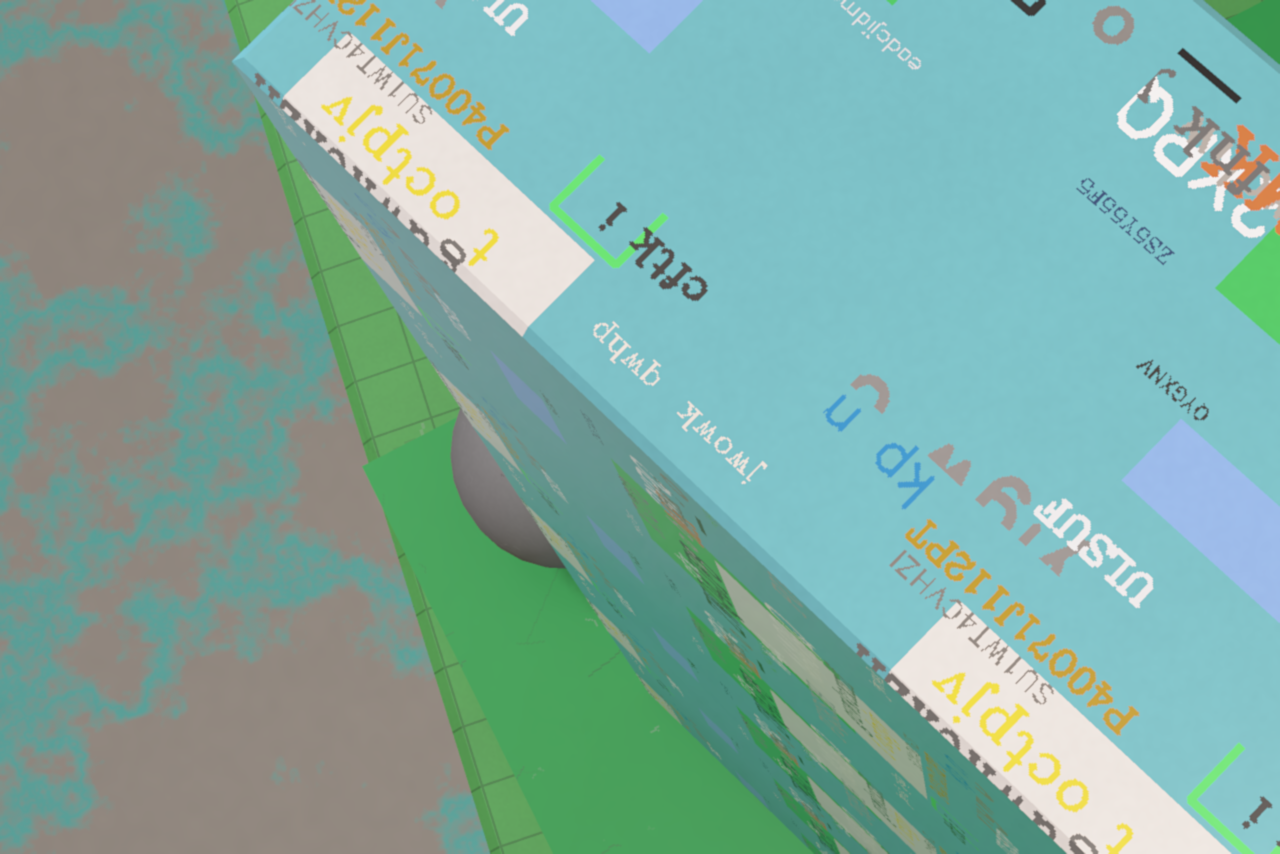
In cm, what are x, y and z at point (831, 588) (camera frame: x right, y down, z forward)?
(1.4, 1.2, 23.1)

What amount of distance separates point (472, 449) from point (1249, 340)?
29.7cm

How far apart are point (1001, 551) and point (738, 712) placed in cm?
16.3

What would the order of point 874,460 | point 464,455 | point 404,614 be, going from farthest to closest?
point 404,614
point 464,455
point 874,460

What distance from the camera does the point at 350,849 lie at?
1.499m

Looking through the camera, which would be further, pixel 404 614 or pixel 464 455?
pixel 404 614

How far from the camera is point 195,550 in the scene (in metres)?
1.543

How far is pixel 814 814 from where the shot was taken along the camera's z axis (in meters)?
0.436

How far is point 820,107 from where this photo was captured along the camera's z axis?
24.0 centimetres

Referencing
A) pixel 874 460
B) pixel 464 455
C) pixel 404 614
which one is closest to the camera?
pixel 874 460

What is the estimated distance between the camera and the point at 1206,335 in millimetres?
232

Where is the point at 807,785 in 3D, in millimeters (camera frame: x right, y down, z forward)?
(21, 45, 398)

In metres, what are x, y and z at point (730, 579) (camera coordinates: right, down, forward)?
(0.007, 0.012, 0.261)

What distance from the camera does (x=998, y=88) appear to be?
239mm

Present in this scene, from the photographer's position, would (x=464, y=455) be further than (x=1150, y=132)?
Yes

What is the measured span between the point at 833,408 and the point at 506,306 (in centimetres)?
2.6

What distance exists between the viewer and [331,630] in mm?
1526

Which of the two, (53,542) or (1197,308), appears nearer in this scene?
(1197,308)

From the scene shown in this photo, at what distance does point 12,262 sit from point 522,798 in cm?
109.8

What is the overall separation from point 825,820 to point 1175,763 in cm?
20.5

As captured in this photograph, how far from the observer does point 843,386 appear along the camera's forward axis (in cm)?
23.4

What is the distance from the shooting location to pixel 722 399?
235 mm

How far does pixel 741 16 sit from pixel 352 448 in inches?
51.70
